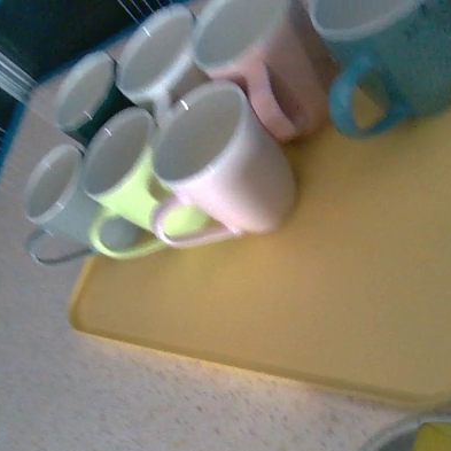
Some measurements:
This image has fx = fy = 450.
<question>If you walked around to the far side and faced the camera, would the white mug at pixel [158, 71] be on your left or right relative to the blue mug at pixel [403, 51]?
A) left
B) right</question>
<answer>B</answer>
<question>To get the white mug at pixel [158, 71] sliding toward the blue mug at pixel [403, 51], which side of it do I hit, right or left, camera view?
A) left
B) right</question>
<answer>A</answer>
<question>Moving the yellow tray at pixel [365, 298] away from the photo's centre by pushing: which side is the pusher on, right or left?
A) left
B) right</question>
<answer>A</answer>
